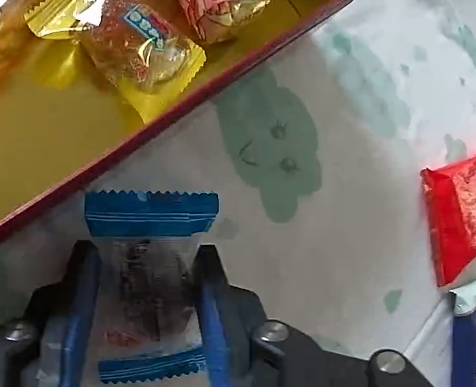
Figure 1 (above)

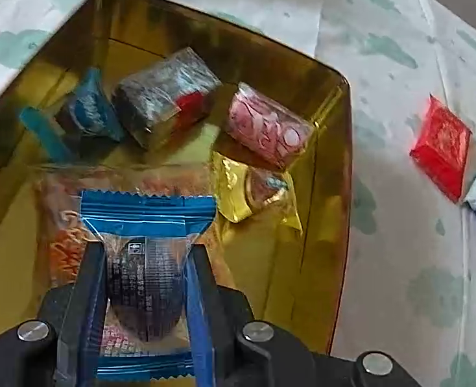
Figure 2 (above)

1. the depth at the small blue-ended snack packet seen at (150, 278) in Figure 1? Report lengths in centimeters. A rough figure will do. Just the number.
12
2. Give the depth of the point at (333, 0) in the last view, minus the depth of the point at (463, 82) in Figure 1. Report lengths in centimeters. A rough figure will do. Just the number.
17
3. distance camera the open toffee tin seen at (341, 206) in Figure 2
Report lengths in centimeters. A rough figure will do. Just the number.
20
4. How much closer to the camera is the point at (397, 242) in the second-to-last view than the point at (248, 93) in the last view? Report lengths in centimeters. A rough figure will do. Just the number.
5
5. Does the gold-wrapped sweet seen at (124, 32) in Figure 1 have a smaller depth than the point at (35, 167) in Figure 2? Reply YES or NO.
YES
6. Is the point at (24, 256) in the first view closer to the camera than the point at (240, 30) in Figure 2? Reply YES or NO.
YES
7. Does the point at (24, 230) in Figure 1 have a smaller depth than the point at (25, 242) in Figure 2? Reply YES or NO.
YES
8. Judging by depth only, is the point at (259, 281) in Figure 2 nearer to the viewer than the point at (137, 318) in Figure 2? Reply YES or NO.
NO
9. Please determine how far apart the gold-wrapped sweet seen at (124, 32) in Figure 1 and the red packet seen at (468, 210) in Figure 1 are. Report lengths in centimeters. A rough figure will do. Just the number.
20
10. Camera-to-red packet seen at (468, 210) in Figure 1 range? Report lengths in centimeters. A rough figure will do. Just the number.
20
